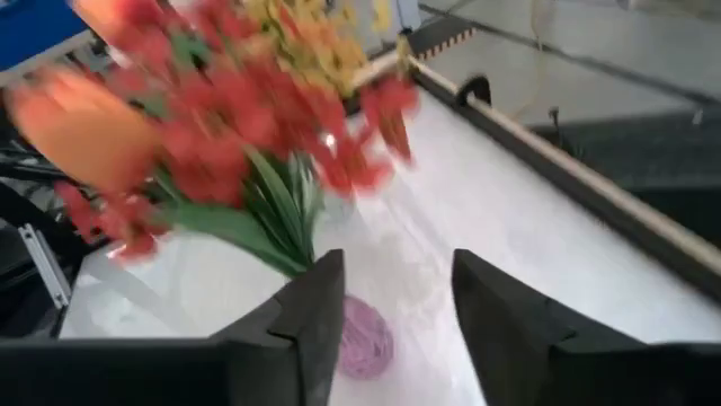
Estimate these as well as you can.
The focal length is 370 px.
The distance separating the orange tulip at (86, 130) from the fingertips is 12.3 cm.
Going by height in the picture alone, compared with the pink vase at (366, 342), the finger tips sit higher.
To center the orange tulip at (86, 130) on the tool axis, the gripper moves 11.2 cm to the left and 3.5 cm up.
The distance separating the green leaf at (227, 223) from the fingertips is 10.6 cm.
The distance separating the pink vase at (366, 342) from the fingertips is 25.8 cm.
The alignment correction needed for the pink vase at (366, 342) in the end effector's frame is 1.0 cm to the left and 18.5 cm down.
